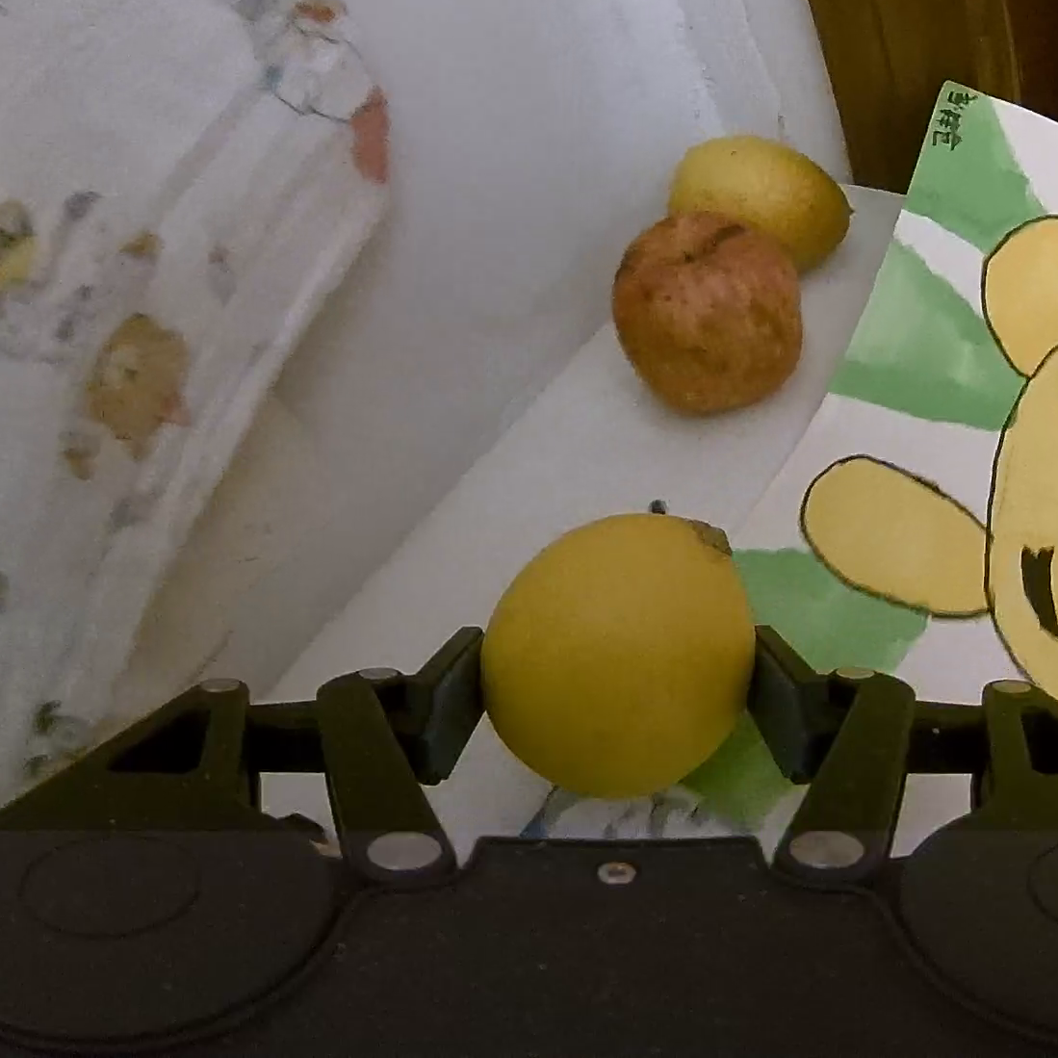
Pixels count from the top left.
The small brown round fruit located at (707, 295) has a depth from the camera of 7.9 inches.
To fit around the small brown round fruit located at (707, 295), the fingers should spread 2.2 inches.
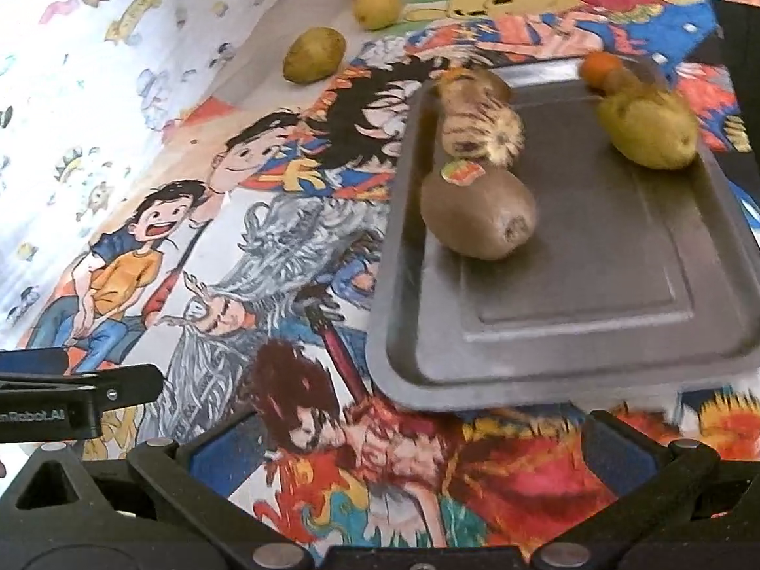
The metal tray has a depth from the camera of 9.1 inches.
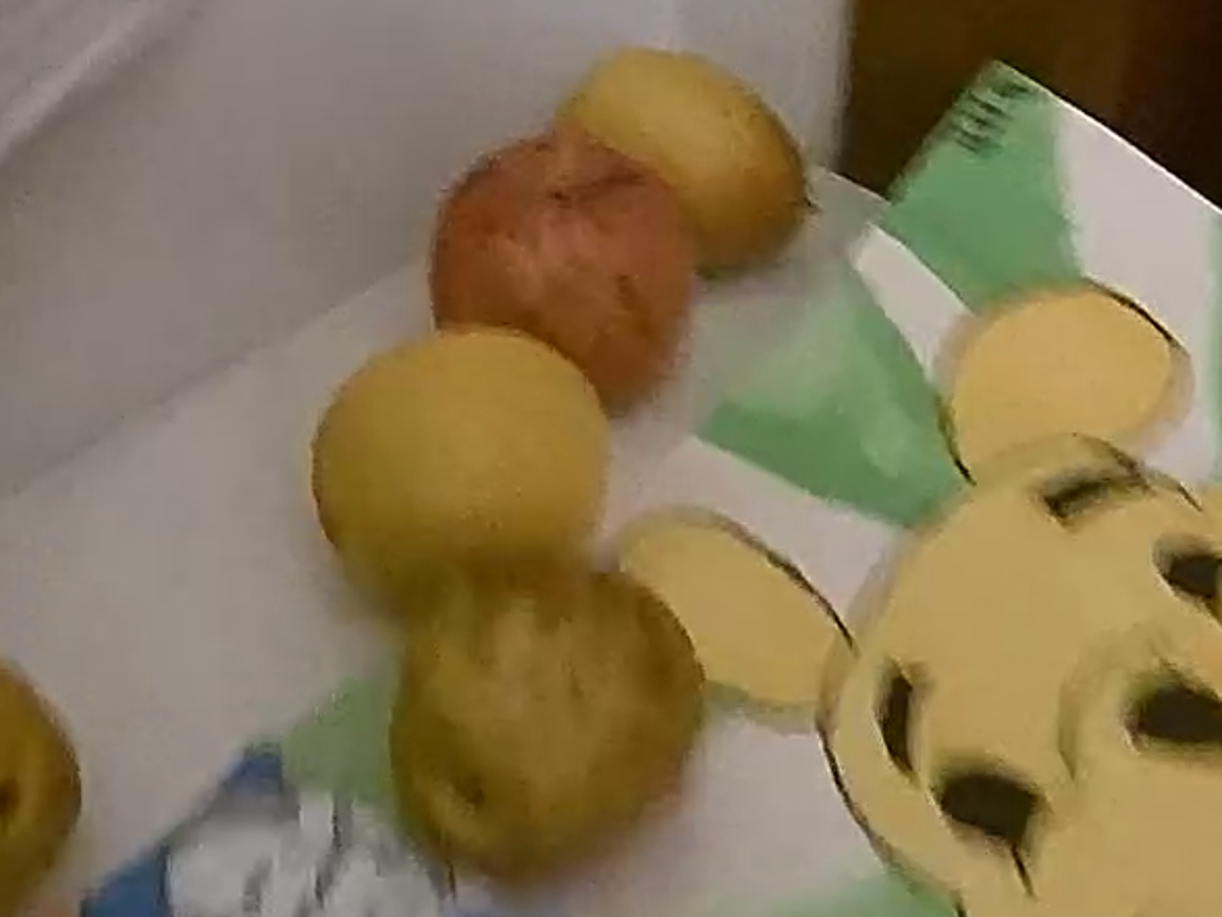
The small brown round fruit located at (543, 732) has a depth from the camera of 9.2 inches.
